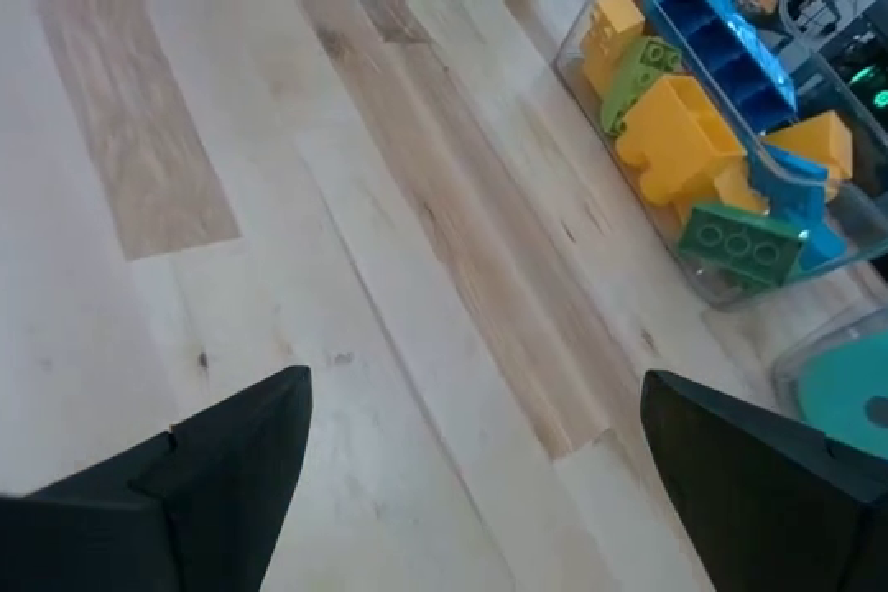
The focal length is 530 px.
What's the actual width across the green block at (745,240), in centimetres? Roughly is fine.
4 cm

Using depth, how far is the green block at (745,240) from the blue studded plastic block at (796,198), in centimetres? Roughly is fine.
6 cm

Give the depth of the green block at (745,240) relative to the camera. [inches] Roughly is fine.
12 in

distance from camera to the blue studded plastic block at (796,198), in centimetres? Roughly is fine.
33 cm

